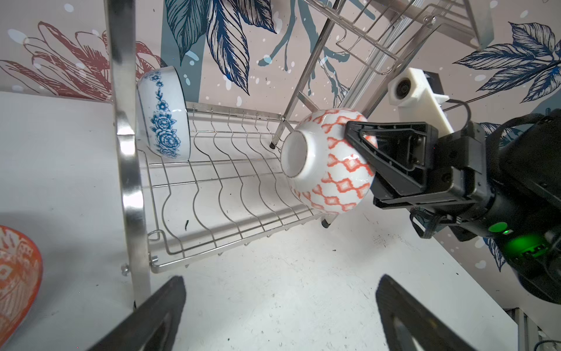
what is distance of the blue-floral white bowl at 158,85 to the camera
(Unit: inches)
It's 8.7 inches away.

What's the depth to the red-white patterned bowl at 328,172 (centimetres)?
It's about 18.3 centimetres away.

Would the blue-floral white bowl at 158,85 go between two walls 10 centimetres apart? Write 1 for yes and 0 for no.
1

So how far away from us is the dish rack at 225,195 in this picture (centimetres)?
It's 34.2 centimetres away.

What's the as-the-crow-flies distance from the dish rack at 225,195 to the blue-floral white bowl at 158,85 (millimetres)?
181 millimetres

